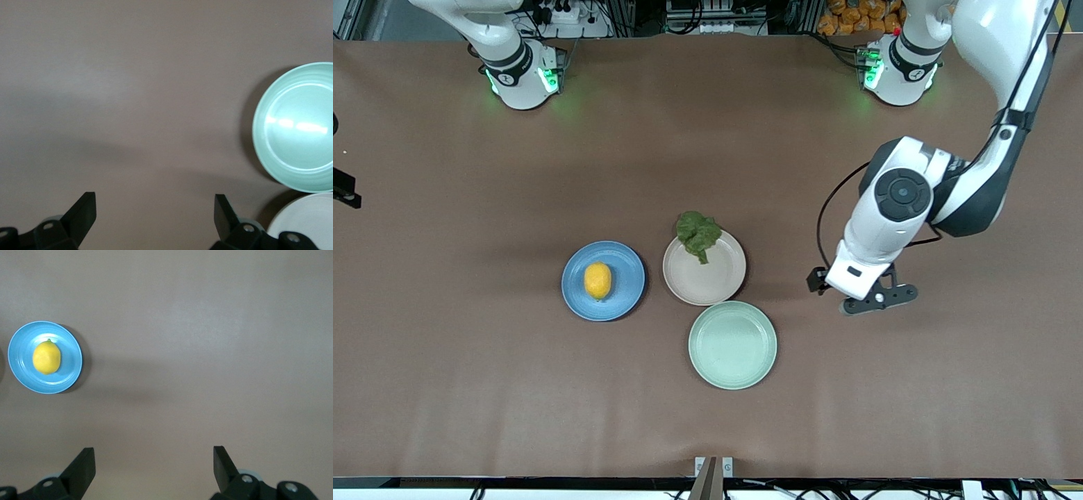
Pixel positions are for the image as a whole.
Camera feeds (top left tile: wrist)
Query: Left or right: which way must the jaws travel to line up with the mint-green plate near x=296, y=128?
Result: Right
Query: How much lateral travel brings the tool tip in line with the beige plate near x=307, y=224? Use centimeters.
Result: 24.1cm right
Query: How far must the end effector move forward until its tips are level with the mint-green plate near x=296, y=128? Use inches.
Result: 6.4in
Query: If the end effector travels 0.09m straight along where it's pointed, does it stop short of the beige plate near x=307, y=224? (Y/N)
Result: Y
